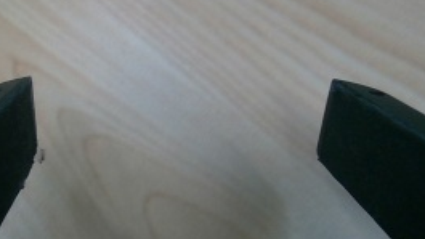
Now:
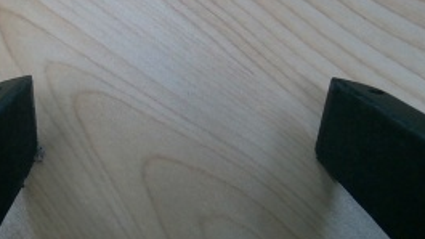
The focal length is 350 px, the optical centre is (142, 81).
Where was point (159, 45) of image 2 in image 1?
[158, 94]
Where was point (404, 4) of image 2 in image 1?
[371, 54]
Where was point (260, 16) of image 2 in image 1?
[246, 67]
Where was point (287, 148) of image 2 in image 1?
[270, 185]
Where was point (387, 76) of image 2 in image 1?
hidden
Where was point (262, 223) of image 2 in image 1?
out of view
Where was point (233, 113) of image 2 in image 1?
[223, 154]
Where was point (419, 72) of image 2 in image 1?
hidden
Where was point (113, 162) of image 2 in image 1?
[118, 199]
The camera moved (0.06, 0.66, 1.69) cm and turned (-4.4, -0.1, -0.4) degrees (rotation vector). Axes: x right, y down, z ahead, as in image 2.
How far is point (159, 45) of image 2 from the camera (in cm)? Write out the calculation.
In image 1: (158, 94)
Lens distortion: small
With the camera's turn undone = (158, 94) rotated by (4.4, 0.1, 0.4) degrees = (159, 67)
Shift in y = 67 − 45 = 22 px
Pixels from centre = 67 − 81 = -14 px
Depth = (focal length × move down − pixels from centre × move ahead) ÷ shift = (350 × 0.66 − (-14) × 1.69) ÷ 22 = (231 − (-23.66)) ÷ 22 = 254.66 ÷ 22 = 11.6 cm
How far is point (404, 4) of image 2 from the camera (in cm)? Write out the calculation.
In image 1: (371, 54)
Lens distortion: small
With the camera's turn undone = (371, 54) rotated by (4.4, 0.1, 0.4) degrees = (374, 28)
Shift in x = 374 − 404 = -30 px
Pixels from centre = 374 − 142 = 232 px
Depth = (focal length × move right − pixels from centre × move ahead) ÷ shift = (350 × 0.06 − 232 × 1.69) ÷ (-30) = (21 − 392.08) ÷ (-30) = -371.08 ÷ (-30) = 12.4 cm
